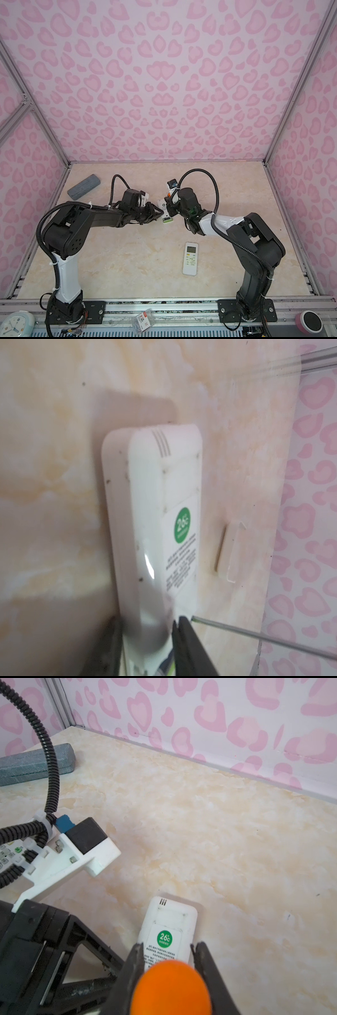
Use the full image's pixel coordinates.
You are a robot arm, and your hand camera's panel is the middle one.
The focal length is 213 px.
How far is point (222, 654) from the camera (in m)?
0.269
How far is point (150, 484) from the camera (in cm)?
7.2
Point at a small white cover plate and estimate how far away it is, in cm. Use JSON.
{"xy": [230, 551], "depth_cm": 19.6}
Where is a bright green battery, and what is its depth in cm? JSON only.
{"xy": [164, 674], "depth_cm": 10.5}
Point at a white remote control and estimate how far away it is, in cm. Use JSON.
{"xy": [147, 514], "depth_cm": 7.4}
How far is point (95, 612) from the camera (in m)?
0.087
